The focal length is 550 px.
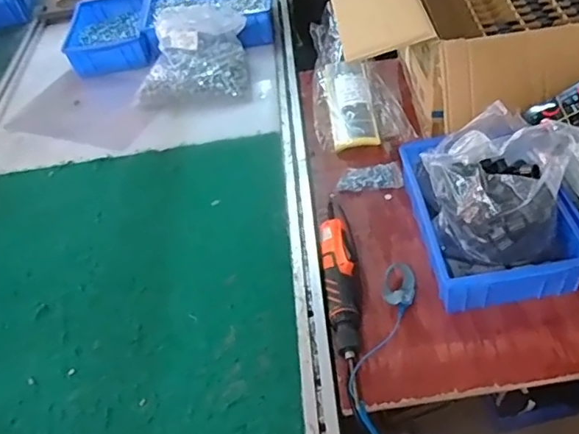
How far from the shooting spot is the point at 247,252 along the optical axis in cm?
84.8

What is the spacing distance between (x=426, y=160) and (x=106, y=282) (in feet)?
1.643

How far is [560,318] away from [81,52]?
43.01 inches

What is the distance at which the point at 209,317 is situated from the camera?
0.787 m

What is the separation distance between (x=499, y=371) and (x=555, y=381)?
0.231 ft

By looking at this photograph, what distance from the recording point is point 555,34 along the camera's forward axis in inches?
32.81

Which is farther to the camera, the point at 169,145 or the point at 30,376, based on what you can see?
the point at 169,145

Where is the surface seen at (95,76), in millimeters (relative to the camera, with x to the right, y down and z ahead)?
(-418, -306, 1255)

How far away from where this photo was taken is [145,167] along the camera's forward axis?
3.395 feet

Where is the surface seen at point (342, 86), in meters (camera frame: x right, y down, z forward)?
(0.106, -0.254, 1.073)

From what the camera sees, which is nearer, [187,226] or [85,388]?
[85,388]

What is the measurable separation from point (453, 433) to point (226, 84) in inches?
32.04

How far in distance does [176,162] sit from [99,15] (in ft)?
1.921

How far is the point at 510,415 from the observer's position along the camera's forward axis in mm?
954

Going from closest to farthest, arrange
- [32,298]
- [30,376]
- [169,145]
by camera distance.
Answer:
[30,376] → [32,298] → [169,145]

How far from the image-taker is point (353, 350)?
2.346 ft

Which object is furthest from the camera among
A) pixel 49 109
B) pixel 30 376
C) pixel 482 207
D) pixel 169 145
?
pixel 49 109

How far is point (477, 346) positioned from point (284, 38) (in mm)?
841

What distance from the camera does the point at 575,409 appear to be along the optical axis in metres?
0.949

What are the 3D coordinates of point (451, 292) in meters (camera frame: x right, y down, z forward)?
(0.215, 0.100, 0.714)

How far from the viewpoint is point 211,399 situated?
709 mm

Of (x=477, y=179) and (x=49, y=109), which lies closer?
(x=477, y=179)

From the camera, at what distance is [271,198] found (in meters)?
0.915
